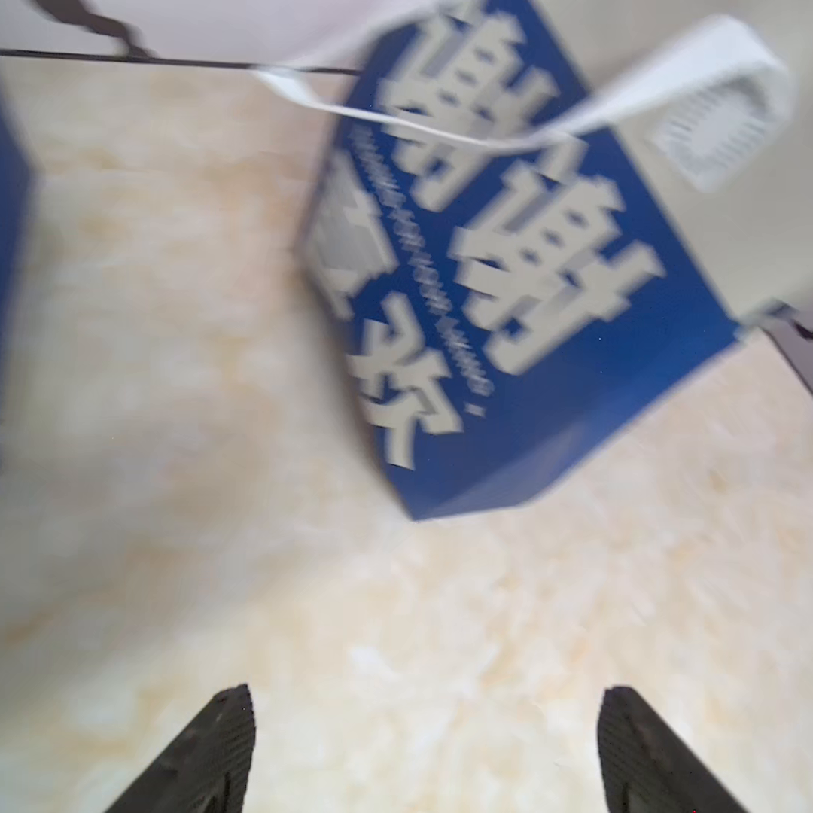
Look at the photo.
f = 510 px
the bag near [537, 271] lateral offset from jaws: 4.4 cm to the right
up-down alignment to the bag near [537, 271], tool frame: 5.3 cm up
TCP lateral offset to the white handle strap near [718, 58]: 7.9 cm to the right
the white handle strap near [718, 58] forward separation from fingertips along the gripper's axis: 10.0 cm
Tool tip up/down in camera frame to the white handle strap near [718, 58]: up
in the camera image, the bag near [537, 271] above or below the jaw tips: above
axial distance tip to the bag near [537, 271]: 13.3 cm
